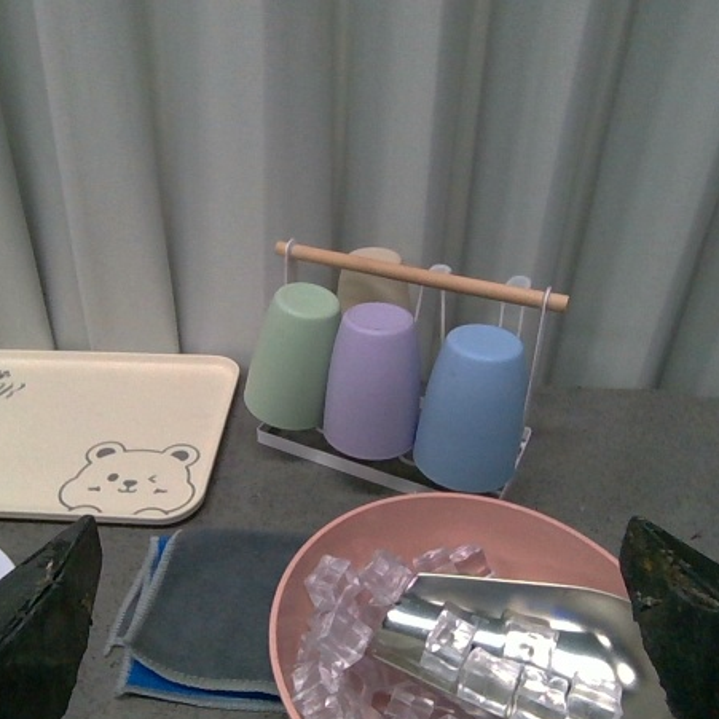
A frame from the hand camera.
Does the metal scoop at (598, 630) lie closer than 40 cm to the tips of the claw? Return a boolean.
true
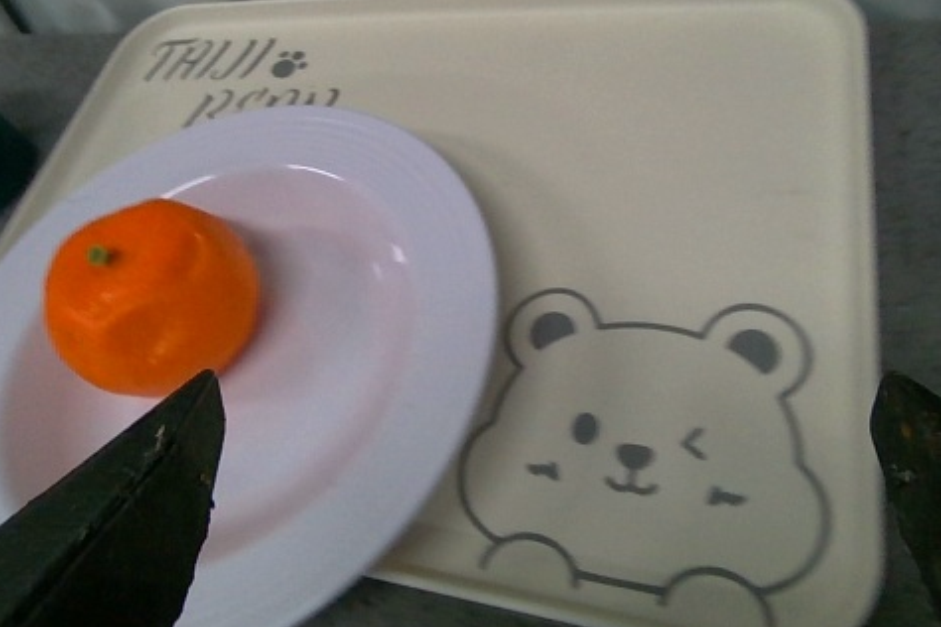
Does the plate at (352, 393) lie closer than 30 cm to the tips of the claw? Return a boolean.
true
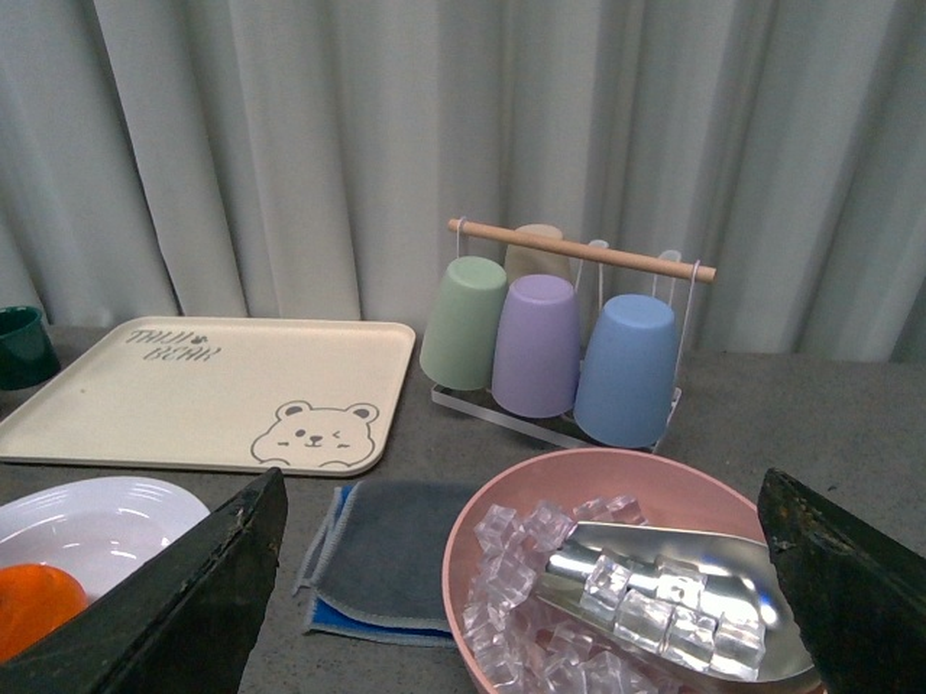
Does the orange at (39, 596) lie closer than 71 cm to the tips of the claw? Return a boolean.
true
